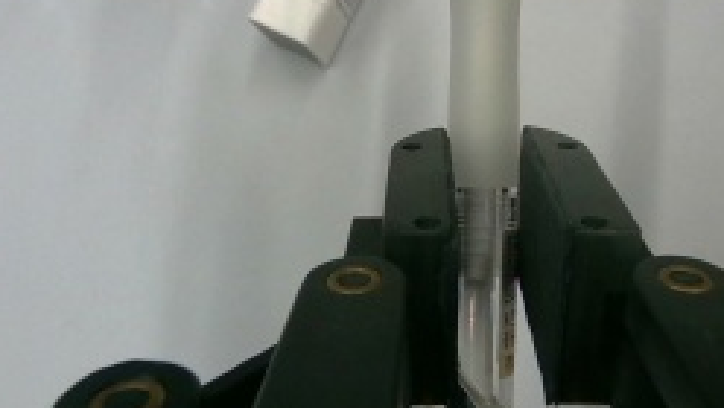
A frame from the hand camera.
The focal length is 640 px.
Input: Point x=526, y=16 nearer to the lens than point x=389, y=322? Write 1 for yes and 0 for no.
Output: 0
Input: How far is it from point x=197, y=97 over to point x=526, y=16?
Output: about 0.101 m
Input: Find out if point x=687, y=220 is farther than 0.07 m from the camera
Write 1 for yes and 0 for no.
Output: 1
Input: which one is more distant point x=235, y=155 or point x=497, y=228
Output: point x=235, y=155
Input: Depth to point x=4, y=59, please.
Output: about 0.216 m
